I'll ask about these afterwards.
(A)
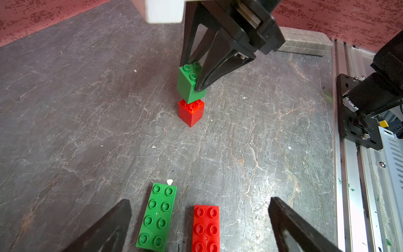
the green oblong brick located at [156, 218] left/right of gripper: Left
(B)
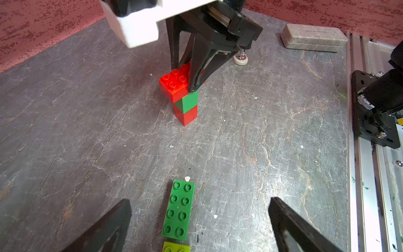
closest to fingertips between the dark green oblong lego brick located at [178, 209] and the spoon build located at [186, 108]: The dark green oblong lego brick
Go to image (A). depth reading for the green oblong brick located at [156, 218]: 168 mm
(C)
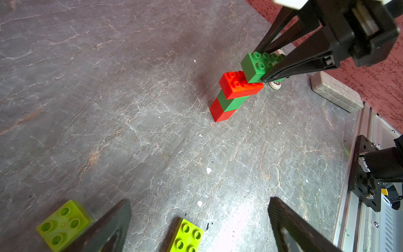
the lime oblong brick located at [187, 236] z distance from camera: 173 mm
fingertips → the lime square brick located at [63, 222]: 155 mm
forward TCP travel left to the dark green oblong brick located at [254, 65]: 131 mm
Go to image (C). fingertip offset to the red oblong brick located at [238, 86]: Right: 55 mm; up: 43 mm; forward: 138 mm
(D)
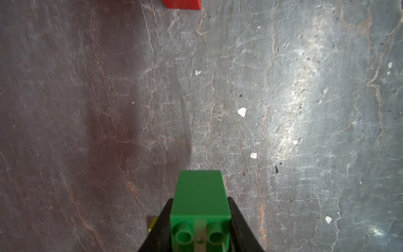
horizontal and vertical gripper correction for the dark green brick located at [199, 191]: Left: 0 mm; up: 16 mm
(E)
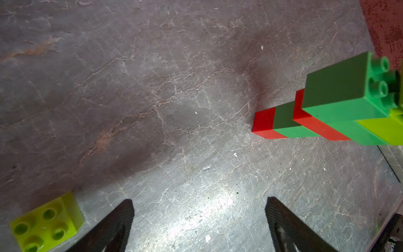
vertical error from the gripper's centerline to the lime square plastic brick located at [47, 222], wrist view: Down: 24 mm
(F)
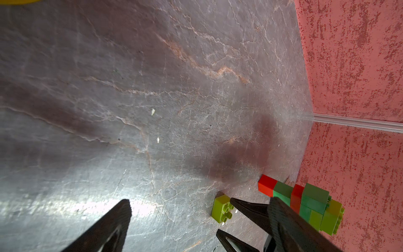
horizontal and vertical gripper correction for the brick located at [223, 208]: Right: 39 mm; down: 136 mm
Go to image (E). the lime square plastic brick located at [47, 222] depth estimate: 109 mm
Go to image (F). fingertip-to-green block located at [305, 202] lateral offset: Right: 219 mm
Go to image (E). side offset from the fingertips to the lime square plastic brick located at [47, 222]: Left: 118 mm
